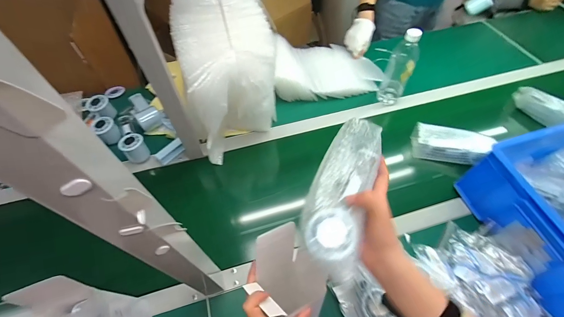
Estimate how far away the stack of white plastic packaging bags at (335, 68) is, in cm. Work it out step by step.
Opposite edges: (275, 68), (383, 72)
Actual size ≈ 34.2 cm
Size in the image = √((383 − 275)² + (72 − 68)²) = 108 px
Focal length ≈ 270 px
Distance from the camera = focal length × actual size / size in the image = 270 × 34.2 / 108 = 85.5 cm
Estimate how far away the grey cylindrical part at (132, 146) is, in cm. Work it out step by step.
Opposite edges: (127, 134), (141, 163)
Actual size ≈ 8.4 cm
Size in the image = √((141 − 127)² + (163 − 134)²) = 32 px
Distance from the camera = focal length × actual size / size in the image = 270 × 8.4 / 32 = 70.9 cm
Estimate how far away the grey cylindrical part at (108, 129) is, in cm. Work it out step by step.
Opposite edges: (98, 117), (116, 144)
Actual size ≈ 8.6 cm
Size in the image = √((116 − 98)² + (144 − 117)²) = 32 px
Distance from the camera = focal length × actual size / size in the image = 270 × 8.6 / 32 = 72.6 cm
